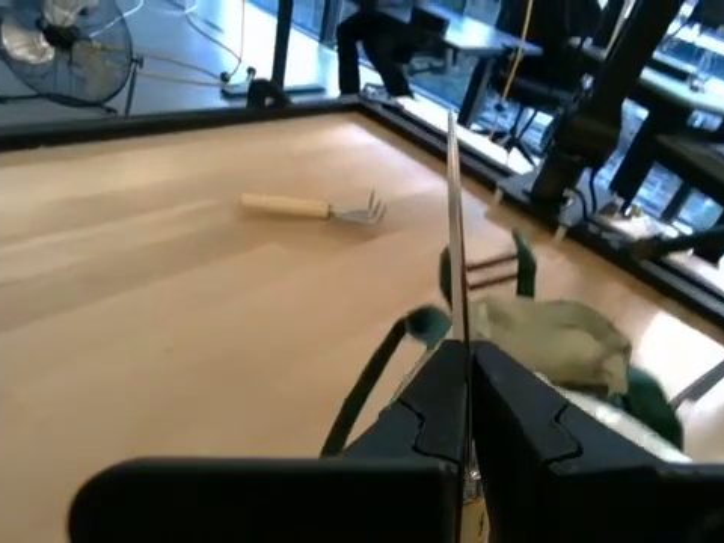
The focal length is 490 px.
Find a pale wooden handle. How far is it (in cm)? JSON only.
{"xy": [275, 204], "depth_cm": 52.1}
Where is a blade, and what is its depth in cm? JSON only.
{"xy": [24, 42], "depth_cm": 222.7}
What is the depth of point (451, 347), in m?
0.099
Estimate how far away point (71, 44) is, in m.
2.272
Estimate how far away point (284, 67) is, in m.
3.295
